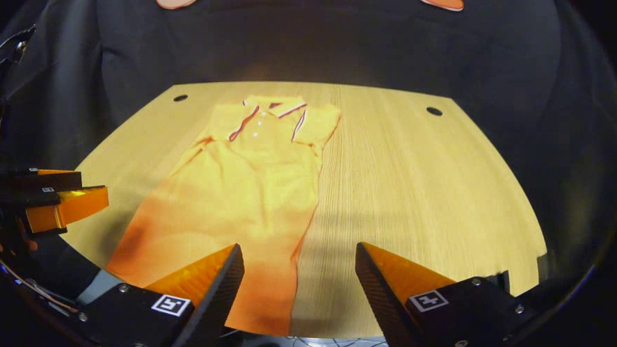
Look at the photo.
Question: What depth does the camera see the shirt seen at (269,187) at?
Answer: 34 cm

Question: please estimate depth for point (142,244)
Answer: 24 cm

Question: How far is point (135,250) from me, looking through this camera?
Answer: 23 cm

